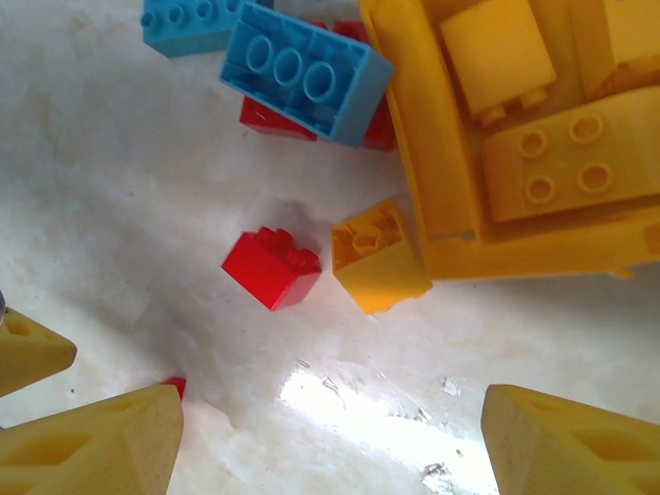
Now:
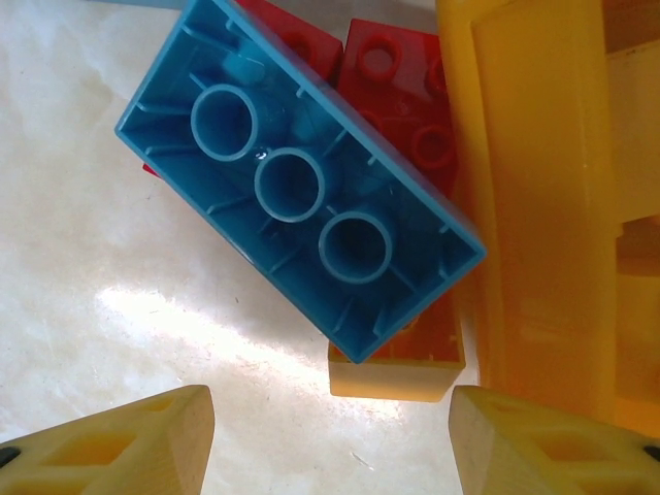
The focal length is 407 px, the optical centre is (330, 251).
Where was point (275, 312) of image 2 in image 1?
[309, 209]
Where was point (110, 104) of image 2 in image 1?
[218, 101]
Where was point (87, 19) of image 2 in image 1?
[208, 61]
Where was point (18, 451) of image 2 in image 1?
on the gripper
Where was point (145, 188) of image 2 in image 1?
[235, 143]
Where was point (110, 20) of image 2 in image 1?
[219, 59]
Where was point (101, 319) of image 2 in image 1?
[209, 227]
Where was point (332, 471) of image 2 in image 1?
[353, 324]
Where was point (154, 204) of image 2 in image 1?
[239, 152]
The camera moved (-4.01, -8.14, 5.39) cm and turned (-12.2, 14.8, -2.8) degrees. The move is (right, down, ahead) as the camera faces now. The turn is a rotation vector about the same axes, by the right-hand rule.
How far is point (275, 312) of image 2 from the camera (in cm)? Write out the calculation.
Match in image 1: (309, 209)
Lens distortion: small
With the camera's turn undone = (309, 209) rotated by (12.2, -14.8, 2.8) degrees = (200, 109)
Parallax in y = 109 - 312 = -203 px
Pixels from centre = 109 - 251 = -142 px
Depth = (focal length · move down - pixels from centre · move ahead) / parallax = (407 · (-8.14) - (-142) · 5.39) / (-203) = (-3312.98 - (-765.38)) / (-203) = -2547.6 / (-203) = 12.5 cm
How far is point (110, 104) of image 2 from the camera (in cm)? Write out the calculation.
Match in image 1: (218, 101)
Lens distortion: small
With the camera's turn undone = (218, 101) rotated by (12.2, -14.8, 2.8) degrees = (82, -45)
Parallax in y = -45 - 104 = -149 px
Pixels from centre = -45 - 251 = -296 px
Depth = (focal length · move down - pixels from centre · move ahead) / parallax = (407 · (-8.14) - (-296) · 5.39) / (-149) = (-3312.98 - (-1595.44)) / (-149) = -1717.54 / (-149) = 11.5 cm
